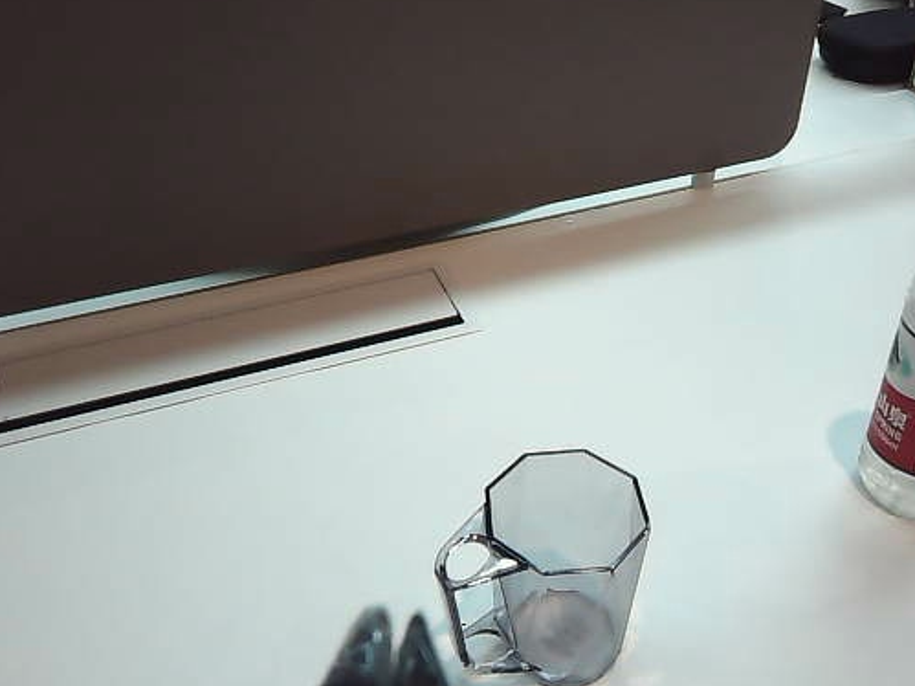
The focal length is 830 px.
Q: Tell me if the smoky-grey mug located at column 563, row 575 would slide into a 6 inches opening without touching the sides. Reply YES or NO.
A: YES
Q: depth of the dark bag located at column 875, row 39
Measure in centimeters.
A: 108.8
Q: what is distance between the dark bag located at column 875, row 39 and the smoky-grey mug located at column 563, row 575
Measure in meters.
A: 0.983
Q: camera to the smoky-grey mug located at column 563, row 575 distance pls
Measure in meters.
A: 0.370
